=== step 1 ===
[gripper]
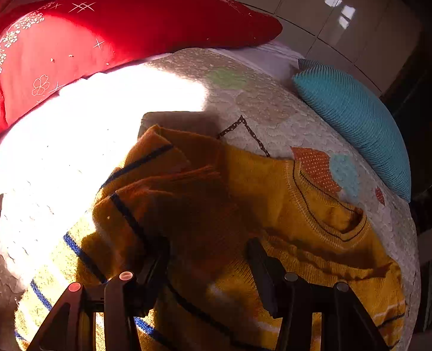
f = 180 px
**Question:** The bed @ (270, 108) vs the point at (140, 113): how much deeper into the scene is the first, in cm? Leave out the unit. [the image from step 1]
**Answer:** 7.4

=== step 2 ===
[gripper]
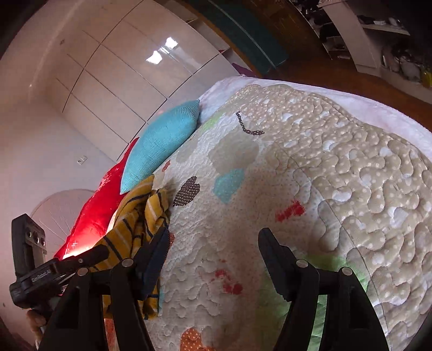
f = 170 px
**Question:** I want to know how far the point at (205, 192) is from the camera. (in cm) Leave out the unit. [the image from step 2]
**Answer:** 25.0

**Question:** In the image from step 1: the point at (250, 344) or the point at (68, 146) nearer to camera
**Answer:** point at (250, 344)

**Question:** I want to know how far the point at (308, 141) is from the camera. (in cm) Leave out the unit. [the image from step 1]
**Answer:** 25.6

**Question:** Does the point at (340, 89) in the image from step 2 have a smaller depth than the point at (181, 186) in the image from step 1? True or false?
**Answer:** False

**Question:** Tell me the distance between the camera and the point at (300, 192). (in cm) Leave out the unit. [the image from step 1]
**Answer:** 19.2

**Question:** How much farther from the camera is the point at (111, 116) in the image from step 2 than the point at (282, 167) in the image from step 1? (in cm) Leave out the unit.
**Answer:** 161.8

